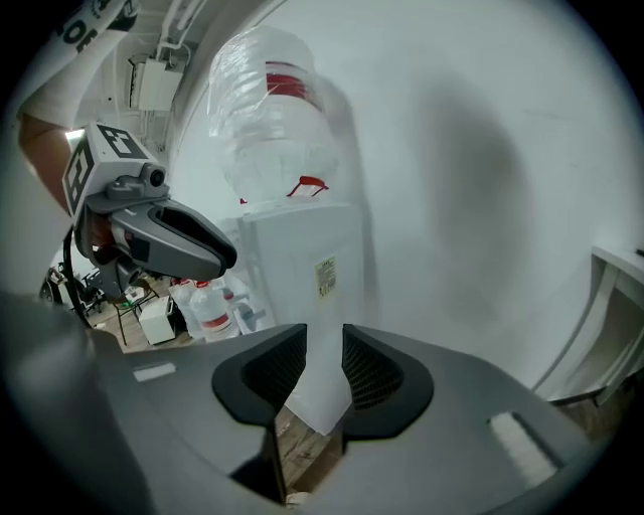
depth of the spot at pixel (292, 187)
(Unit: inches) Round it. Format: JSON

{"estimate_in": 11}

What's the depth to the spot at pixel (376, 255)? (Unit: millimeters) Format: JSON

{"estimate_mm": 400}

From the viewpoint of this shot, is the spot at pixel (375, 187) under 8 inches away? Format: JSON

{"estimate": false}

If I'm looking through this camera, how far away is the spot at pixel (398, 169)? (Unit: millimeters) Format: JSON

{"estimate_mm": 306}

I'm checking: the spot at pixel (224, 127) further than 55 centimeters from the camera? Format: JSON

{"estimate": false}

